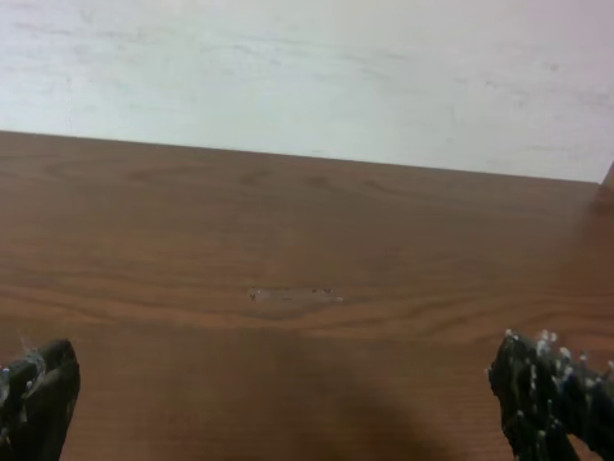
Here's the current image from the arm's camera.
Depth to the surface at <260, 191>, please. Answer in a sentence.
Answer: Seen from the camera, the surface at <260, 191> lies at a depth of 0.510 meters.
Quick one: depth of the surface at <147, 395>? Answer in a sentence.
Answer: Measured from the camera, the surface at <147, 395> is 0.259 meters away.
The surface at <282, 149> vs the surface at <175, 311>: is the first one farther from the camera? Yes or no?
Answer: yes
